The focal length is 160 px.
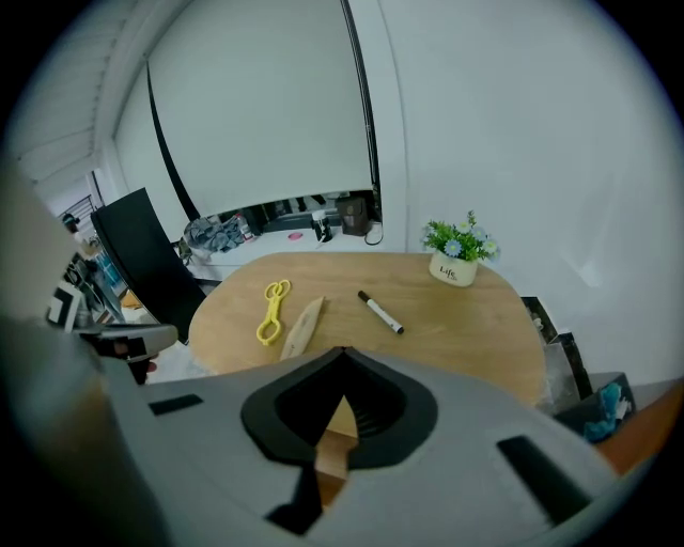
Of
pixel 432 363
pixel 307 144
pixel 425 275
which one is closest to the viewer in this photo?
pixel 432 363

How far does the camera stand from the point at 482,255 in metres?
0.286

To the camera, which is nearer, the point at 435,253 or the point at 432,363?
the point at 432,363

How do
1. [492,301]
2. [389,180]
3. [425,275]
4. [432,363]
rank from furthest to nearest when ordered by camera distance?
[389,180], [425,275], [492,301], [432,363]

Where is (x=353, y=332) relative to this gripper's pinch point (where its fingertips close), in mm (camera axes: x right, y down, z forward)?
(27, 82, 221)

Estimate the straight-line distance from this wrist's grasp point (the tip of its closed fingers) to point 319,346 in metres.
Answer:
0.235

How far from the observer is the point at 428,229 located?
0.371 meters

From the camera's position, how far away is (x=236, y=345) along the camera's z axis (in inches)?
13.04

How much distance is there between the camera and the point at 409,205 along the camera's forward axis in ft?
1.835

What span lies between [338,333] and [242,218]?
1046 mm

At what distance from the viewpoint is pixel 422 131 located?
0.394 meters

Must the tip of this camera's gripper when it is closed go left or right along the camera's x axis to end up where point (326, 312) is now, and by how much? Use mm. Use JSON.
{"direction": "left", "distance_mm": 35}

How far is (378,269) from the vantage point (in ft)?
1.581

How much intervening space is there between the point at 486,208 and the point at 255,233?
134.2cm

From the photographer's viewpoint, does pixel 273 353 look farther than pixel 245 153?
No

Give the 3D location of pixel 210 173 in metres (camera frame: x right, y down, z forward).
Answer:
(-1.001, -0.714, 0.896)

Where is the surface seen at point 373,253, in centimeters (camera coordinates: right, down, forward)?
(10.4, -5.4, 55.8)

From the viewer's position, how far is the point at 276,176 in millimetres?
773

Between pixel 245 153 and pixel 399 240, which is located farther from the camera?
pixel 245 153

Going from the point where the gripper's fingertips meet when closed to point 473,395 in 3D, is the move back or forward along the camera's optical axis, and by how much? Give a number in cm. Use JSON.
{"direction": "back", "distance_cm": 6.3}

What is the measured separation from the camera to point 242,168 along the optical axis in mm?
800

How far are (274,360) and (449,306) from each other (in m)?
0.405

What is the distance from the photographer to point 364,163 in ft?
1.999

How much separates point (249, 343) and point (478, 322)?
20.54 inches

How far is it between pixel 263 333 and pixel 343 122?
2.637 feet

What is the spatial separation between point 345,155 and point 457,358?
0.779 metres

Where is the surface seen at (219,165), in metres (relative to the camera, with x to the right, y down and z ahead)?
(-0.851, -0.713, 0.830)
